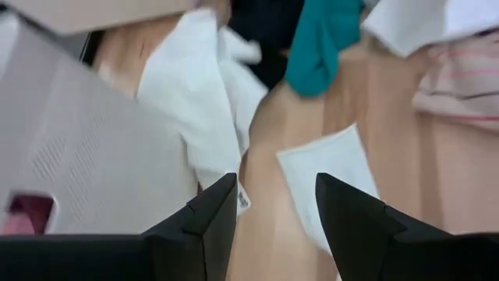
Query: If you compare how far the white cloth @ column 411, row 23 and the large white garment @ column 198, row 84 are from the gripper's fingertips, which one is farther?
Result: The white cloth
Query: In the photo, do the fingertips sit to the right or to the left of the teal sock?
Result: Left
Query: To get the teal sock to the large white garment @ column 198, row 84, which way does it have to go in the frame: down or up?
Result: Down
